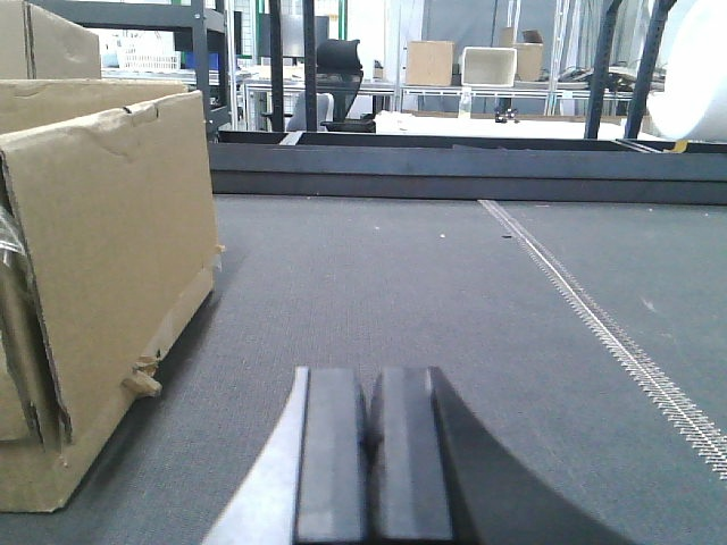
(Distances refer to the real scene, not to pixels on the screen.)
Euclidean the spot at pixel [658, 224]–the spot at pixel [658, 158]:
17 cm
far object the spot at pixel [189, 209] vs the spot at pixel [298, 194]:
the spot at pixel [298, 194]
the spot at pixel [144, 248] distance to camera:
37 cm
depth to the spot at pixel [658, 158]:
93 cm
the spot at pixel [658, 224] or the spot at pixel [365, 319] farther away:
the spot at pixel [658, 224]
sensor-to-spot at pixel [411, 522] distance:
7 cm
